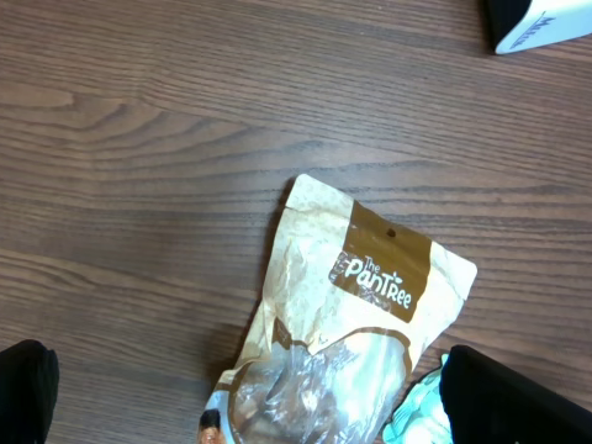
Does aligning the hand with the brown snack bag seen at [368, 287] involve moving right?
Yes

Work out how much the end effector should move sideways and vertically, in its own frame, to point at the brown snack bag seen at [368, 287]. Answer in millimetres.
Right: 82 millimetres, then down: 80 millimetres

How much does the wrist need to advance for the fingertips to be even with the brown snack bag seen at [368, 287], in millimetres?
~144 millimetres

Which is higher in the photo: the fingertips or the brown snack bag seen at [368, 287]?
The brown snack bag seen at [368, 287]

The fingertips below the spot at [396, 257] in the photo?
Yes

